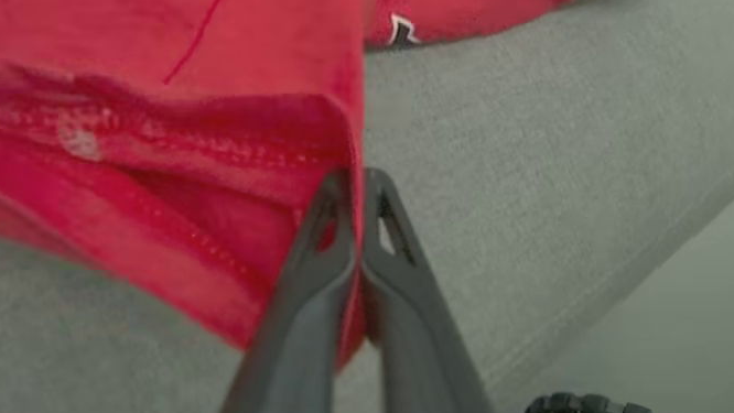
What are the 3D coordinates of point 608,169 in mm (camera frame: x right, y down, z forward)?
(121, -19, 274)

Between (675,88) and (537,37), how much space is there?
110 mm

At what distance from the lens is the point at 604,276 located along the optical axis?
26.1 cm

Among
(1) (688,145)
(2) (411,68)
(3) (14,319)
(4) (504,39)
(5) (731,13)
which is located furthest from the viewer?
(5) (731,13)

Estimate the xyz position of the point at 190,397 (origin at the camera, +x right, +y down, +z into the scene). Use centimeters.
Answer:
(-5.2, 5.6, 16.1)

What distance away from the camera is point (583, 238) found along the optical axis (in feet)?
0.84

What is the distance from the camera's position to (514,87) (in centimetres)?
25.1

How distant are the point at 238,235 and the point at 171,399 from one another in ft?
0.18

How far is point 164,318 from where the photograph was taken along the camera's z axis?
16.0cm

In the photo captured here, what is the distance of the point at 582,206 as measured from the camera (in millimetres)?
259

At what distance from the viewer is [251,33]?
155 mm

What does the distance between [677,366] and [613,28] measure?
22.91 inches

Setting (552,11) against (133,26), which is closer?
(133,26)

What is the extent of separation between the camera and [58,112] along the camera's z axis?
0.14 meters

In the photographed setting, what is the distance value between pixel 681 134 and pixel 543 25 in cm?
11.1

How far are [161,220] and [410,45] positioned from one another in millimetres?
133

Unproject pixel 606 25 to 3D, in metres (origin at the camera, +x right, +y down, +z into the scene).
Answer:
(0.135, -0.102, 0.299)

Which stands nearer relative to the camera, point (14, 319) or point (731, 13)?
point (14, 319)

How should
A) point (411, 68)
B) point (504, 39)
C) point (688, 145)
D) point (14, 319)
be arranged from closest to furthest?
point (14, 319)
point (411, 68)
point (504, 39)
point (688, 145)

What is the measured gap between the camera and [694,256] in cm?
81.5

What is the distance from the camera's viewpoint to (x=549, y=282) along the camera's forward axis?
0.788 ft

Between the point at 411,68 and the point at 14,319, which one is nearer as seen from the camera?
the point at 14,319
